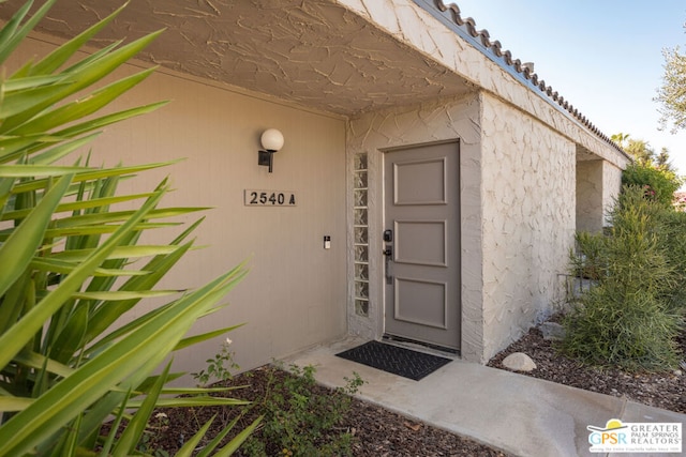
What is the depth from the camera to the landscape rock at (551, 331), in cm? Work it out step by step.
Edge pixels: (539, 330), (565, 330)
Physical span across the line of sight ≈ 29.7 cm
Span in pixels = 565 - 539 = 26 px
Focal length ≈ 380 px
Depth = focal length · physical span / span in pixels = 380 · 29.7 / 26 = 434.1 cm
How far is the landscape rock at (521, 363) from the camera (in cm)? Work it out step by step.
Edge pixels: (501, 363), (536, 365)
Physical span across the line of sight ≈ 33.4 cm
Span in pixels = √((536 - 501)² + (365 - 363)²) = 35 px
Depth = focal length · physical span / span in pixels = 380 · 33.4 / 35 = 362.6 cm
